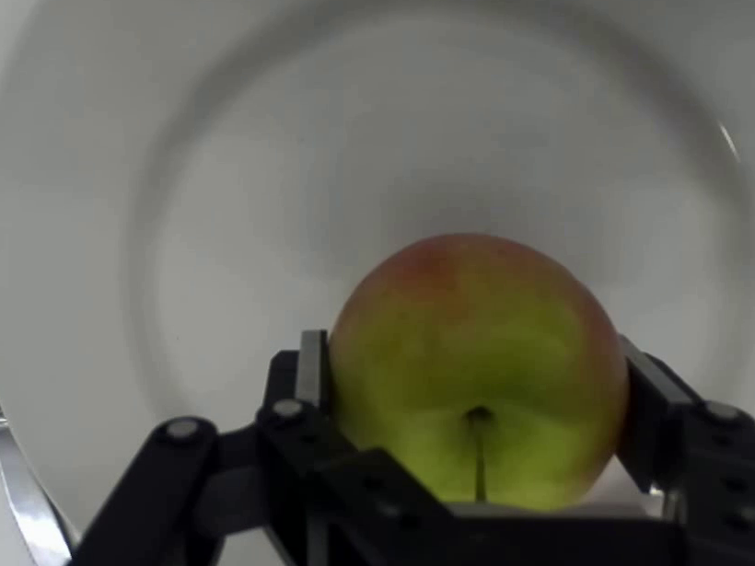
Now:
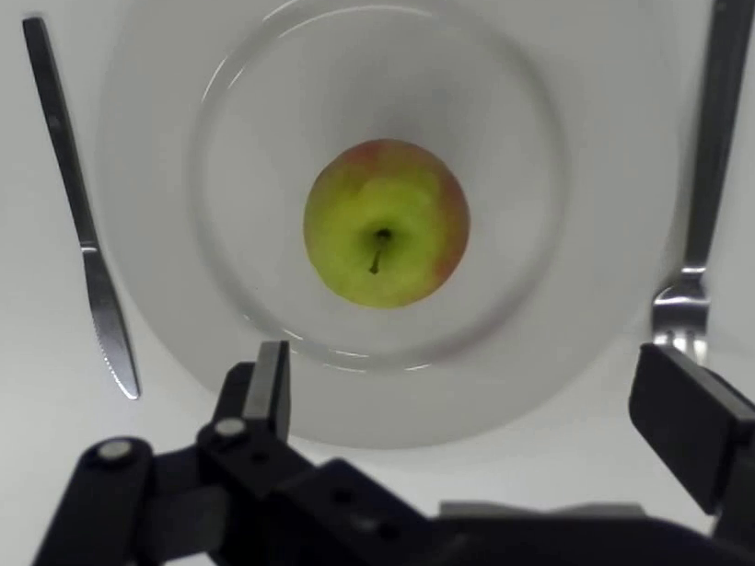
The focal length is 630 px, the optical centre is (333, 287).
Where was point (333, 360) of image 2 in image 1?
hidden
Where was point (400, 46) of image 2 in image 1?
[451, 76]
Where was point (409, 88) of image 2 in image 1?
[470, 142]
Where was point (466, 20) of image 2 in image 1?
[560, 23]
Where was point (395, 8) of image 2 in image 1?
[438, 16]
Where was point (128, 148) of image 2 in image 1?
[28, 278]
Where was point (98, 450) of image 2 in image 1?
on the gripper
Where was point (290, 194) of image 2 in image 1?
[292, 322]
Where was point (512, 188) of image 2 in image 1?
[653, 283]
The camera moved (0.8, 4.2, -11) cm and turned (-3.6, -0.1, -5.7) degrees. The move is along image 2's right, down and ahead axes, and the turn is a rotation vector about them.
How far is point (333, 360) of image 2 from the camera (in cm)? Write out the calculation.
Same point in image 1: hidden, so can't triangulate
Depth ≈ 32.3 cm
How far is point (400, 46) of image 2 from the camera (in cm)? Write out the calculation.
Same point in image 1: (451, 76)
Lens distortion: small
With the camera's turn undone = (451, 76) rotated by (3.6, 0.1, 5.7) degrees = (478, 44)
Disparity in x = 478 - 400 = 78 px
Pixels from centre = 478 - 333 = 145 px
Depth = (focal length * move right - pixels from centre * move ahead) / disparity = (630 * 0.8 - 145 * (-11)) / 78 = (504 - (-1595)) / 78 = 2099 / 78 = 26.9 cm
